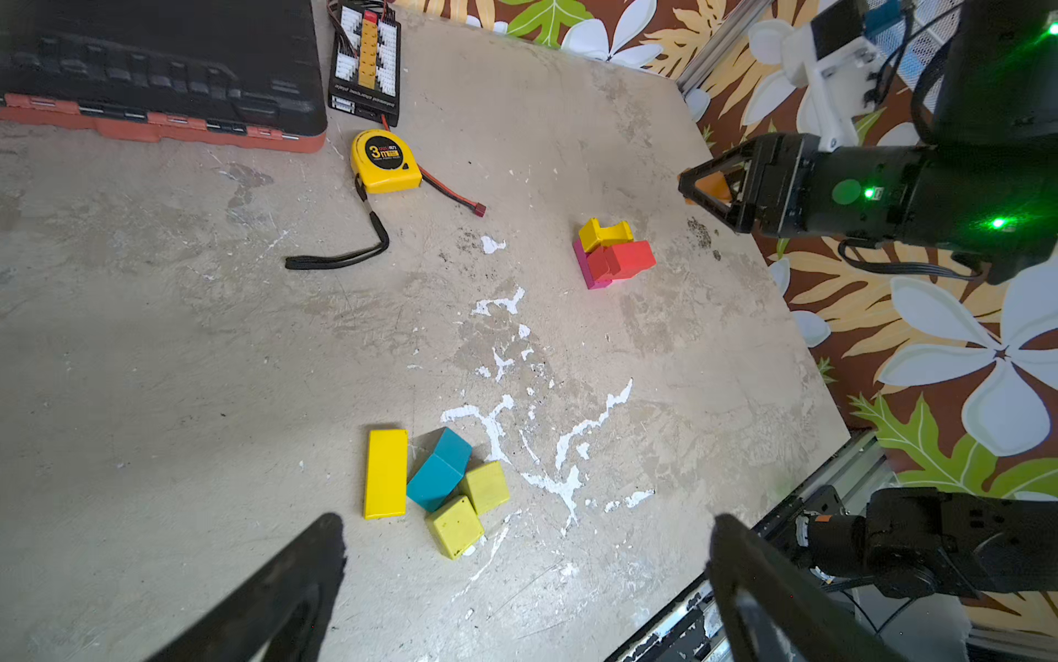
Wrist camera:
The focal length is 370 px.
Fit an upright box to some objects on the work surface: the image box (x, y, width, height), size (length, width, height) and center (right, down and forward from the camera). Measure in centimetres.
1. teal block: [407, 429, 65, 83]; [5.2, 2.9, 2.7]; [-7.0, 10.3, 29.7] cm
2. yellow tape measure: [350, 130, 72, 65]; [5.6, 5.6, 2.9]; [-14.5, -15.1, 36.3] cm

